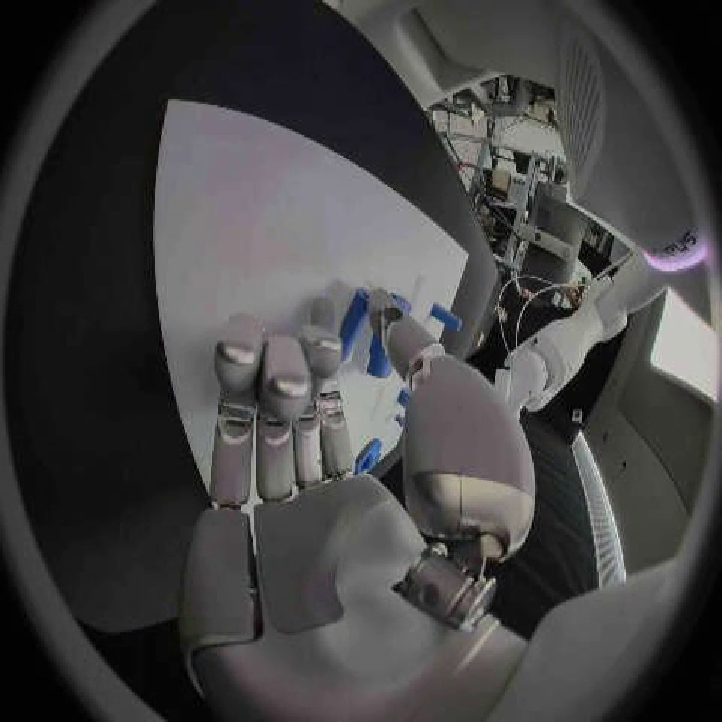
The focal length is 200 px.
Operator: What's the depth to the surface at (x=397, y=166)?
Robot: 12.8 centimetres
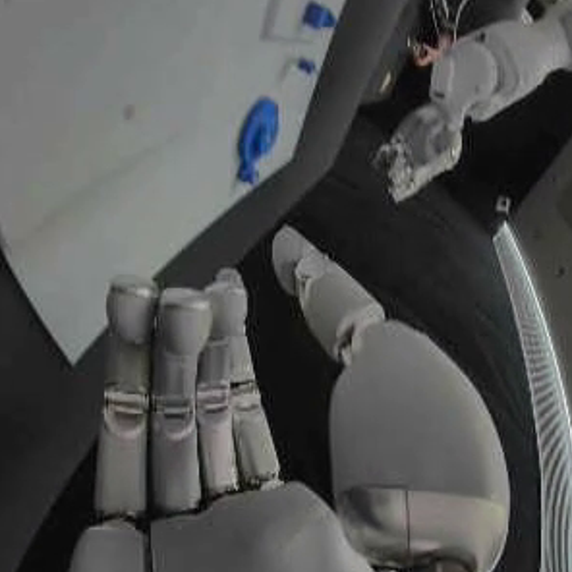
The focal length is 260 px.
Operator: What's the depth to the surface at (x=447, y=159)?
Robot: 37.4 centimetres
